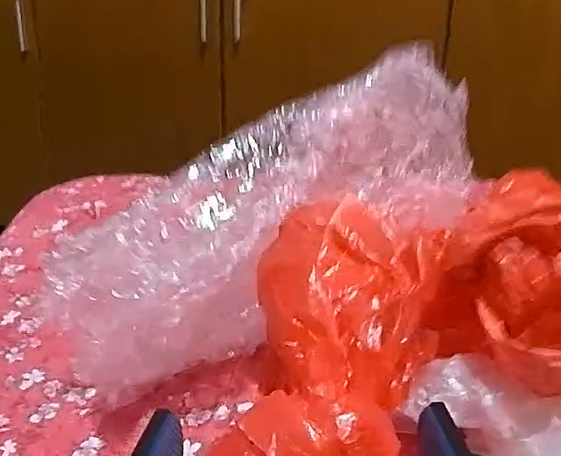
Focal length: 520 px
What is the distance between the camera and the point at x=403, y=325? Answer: About 5.5 inches.
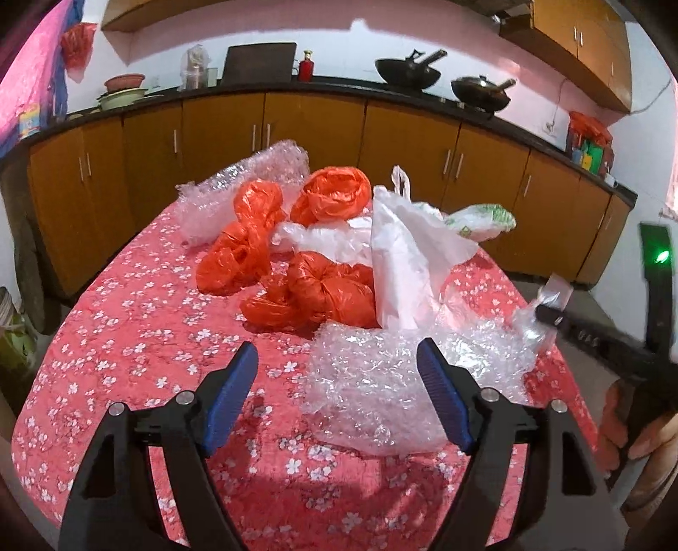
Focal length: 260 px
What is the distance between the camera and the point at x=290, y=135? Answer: About 34.6 inches.
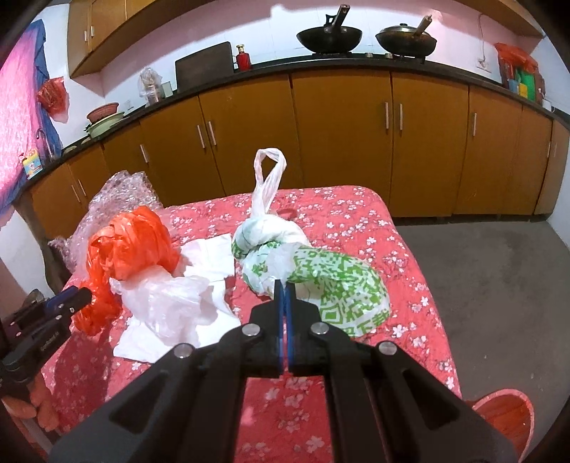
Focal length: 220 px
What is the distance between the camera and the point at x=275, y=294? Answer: About 4.1 inches.
